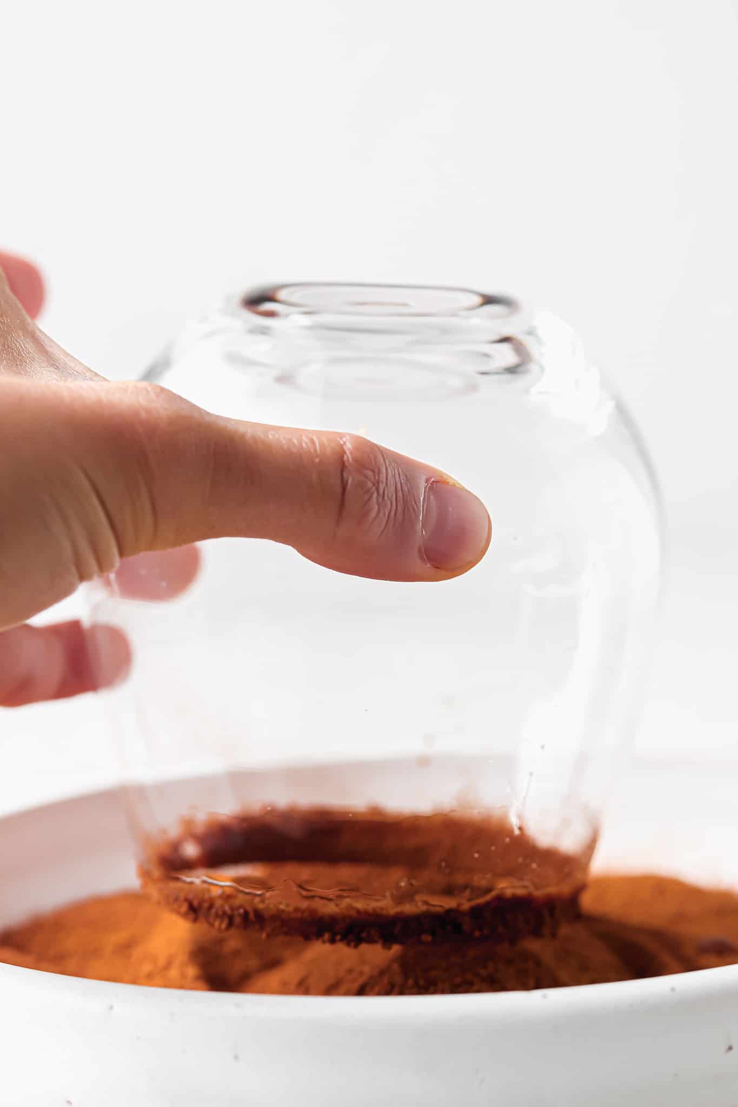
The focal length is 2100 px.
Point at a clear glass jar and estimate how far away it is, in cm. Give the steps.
Position in the image: (395, 657)
Opposite edges: (316, 935), (488, 298)
Size in the image = √((488 - 316)² + (935 - 298)²) = 660 px
Physical size ≈ 10.6 cm
Distance = focal length · physical size / size in the image = 2100 · 10.6 / 660 = 33.7 cm
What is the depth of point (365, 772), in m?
0.339
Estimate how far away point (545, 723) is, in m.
0.339
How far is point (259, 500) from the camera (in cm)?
28.4
